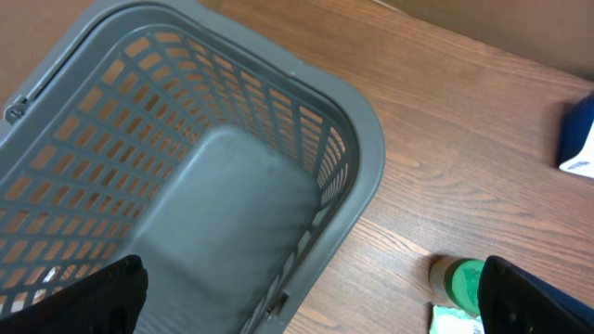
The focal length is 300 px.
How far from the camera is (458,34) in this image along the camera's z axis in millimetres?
545

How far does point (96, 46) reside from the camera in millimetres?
276

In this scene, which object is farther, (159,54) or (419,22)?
(419,22)

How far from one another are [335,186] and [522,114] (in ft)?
1.27

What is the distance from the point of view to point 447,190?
19.04 inches

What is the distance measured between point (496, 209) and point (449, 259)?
12.0 centimetres

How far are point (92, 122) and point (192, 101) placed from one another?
0.454ft

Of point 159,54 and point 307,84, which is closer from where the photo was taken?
point 307,84

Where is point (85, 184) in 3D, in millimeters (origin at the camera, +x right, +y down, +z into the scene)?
(-256, 20, 361)

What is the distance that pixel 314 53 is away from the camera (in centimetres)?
56.2

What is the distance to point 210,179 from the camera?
0.50 meters

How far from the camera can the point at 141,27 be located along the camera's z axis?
294 millimetres

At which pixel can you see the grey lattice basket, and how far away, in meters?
(361, 139), 0.225 meters

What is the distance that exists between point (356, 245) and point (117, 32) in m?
0.41

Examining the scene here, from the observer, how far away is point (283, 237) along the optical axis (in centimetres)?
46.5

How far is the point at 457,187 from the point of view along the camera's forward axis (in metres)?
0.48

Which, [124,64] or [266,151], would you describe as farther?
[266,151]

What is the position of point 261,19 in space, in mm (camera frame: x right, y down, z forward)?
(-72, -290, 590)
